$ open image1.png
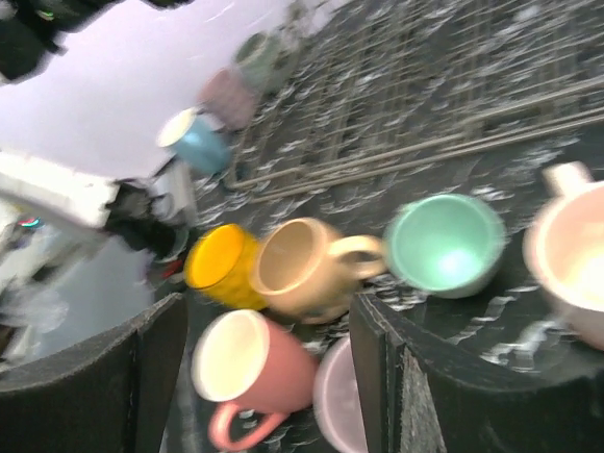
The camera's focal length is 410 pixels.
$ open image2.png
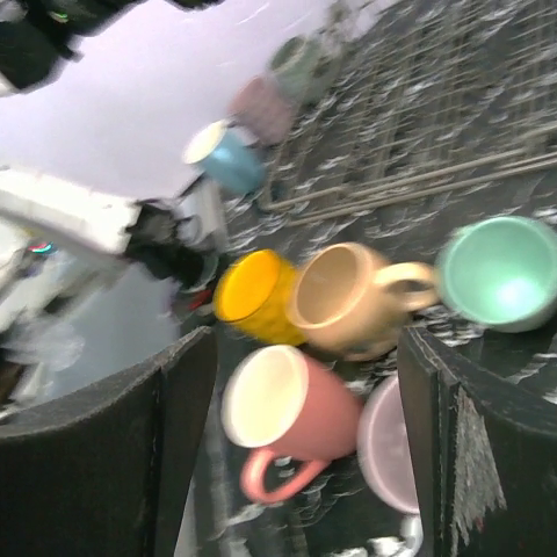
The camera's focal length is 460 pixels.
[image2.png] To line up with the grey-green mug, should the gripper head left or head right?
Right
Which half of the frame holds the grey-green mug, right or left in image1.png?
Right
